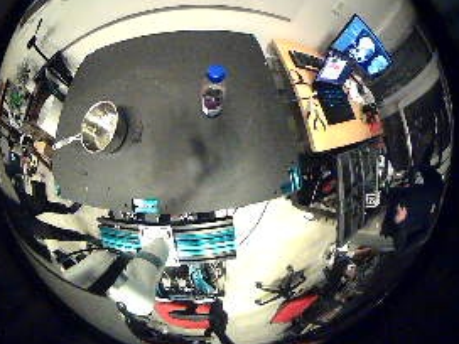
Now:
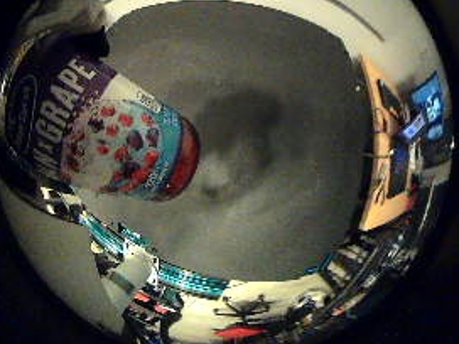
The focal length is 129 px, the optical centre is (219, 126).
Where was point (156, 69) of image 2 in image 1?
[135, 87]
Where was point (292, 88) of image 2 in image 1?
hidden
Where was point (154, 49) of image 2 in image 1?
[128, 75]
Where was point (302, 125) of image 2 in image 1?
[229, 94]
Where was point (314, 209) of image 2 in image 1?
[255, 137]
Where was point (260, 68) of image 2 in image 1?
[198, 71]
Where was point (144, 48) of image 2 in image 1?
[120, 75]
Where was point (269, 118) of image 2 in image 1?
hidden
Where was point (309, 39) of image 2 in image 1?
[229, 43]
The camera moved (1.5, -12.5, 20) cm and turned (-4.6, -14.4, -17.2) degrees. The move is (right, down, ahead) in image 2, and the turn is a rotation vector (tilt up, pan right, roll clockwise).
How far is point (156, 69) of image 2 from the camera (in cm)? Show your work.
In image 1: (135, 87)
Lens distortion: too large to triangulate
Depth ≈ 32.4 cm
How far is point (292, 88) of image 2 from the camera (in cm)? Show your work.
In image 1: hidden, so can't triangulate
Depth ≈ 28.2 cm
